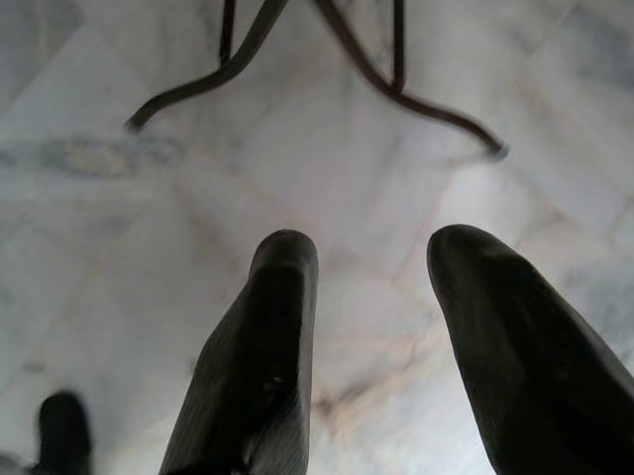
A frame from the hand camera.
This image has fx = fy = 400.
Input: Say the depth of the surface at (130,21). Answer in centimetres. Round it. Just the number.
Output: 81
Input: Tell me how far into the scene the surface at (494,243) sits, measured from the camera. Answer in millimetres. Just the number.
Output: 85
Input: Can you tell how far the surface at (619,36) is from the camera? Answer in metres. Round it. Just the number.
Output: 0.85
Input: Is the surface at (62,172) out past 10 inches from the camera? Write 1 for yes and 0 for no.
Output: 1
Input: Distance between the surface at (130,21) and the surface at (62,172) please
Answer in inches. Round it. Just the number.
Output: 14
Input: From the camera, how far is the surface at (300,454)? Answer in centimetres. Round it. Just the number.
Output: 7
